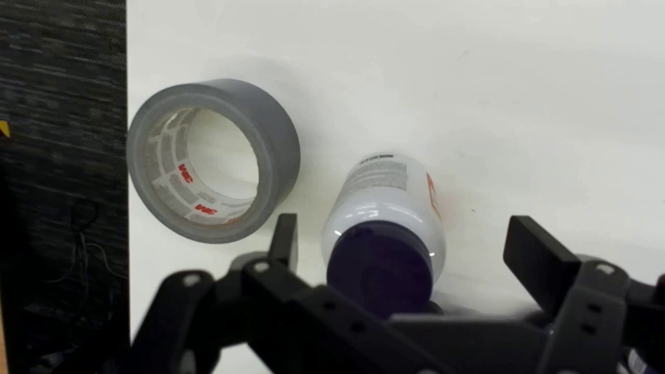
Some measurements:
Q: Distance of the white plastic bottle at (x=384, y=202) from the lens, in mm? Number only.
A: 178
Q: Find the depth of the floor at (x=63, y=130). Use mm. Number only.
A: 1197
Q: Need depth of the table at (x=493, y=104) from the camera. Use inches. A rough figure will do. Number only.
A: 9
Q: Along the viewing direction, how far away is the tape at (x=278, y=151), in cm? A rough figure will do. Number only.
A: 23
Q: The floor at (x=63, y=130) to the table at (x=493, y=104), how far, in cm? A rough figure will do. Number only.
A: 135
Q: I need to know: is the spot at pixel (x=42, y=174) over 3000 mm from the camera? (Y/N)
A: N
